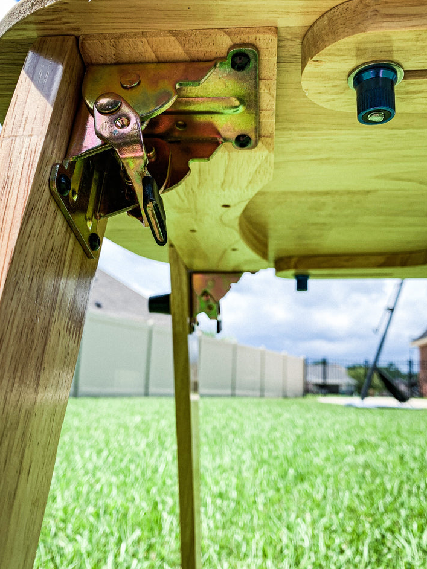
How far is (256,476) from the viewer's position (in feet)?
8.10

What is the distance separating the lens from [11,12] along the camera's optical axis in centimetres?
37

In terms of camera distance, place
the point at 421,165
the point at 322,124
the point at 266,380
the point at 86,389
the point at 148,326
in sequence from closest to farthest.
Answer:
1. the point at 322,124
2. the point at 421,165
3. the point at 86,389
4. the point at 148,326
5. the point at 266,380

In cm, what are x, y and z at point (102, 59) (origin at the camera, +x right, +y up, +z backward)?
(-9, 19, -39)

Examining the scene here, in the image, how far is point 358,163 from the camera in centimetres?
62

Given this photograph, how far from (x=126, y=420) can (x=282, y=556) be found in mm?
3145

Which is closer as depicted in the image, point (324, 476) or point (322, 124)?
point (322, 124)

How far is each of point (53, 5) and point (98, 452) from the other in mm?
2907

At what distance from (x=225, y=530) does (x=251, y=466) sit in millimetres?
1034

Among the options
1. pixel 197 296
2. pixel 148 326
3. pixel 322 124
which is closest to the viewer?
pixel 322 124

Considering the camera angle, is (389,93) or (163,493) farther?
(163,493)

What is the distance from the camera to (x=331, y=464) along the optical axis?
2.84 meters

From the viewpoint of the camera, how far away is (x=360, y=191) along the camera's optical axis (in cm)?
72

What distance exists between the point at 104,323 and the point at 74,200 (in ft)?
27.2

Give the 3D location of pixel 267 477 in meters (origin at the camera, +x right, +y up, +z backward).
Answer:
(0.29, -1.04, -2.46)

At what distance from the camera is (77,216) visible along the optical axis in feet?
1.21

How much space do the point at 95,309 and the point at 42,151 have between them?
41.7 feet

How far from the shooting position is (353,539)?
168cm

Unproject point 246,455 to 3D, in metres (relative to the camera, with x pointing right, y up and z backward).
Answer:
(0.21, -1.12, -3.01)

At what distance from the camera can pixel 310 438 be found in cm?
385

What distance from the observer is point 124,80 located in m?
0.39

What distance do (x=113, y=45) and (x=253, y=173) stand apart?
0.21m

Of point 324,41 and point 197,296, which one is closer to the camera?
point 324,41
